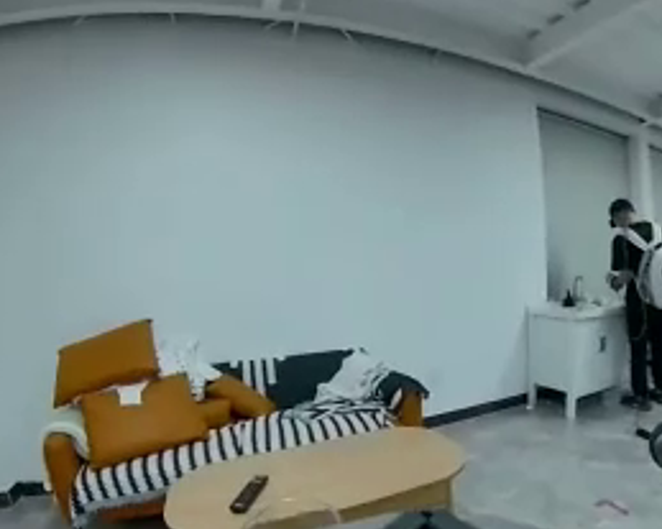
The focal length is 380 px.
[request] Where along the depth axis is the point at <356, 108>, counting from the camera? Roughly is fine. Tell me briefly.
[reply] The point at <356, 108> is at a depth of 99 inches.
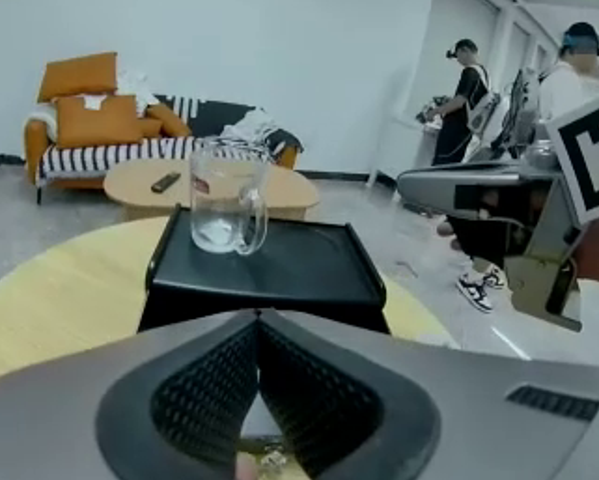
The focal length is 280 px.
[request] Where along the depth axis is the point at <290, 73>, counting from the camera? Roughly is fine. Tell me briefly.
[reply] The point at <290, 73> is at a depth of 84 inches.
